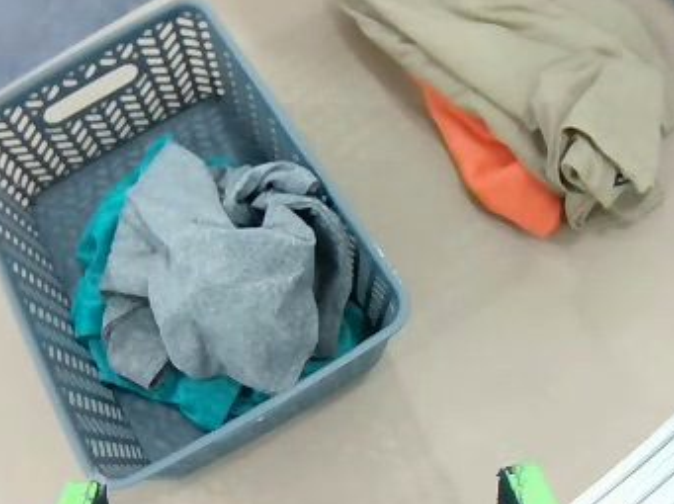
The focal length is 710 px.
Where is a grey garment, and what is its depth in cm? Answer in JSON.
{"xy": [210, 293], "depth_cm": 43.3}
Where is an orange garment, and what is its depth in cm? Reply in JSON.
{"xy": [497, 178], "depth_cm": 55.0}
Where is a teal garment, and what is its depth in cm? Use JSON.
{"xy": [210, 402], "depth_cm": 50.8}
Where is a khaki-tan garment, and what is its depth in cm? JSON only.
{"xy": [558, 66], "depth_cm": 50.5}
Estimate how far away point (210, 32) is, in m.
0.544
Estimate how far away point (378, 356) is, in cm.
52.1
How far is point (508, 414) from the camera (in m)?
0.514
